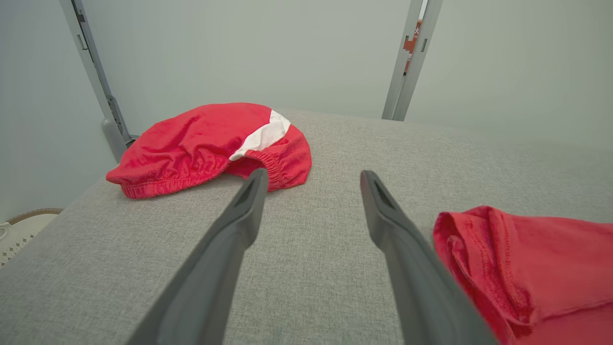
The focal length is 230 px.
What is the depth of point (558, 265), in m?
0.182
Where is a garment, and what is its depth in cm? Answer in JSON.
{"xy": [232, 138], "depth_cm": 28.2}
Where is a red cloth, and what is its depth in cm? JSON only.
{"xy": [528, 264], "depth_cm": 18.2}
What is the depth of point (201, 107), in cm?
32.4
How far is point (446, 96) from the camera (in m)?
0.730
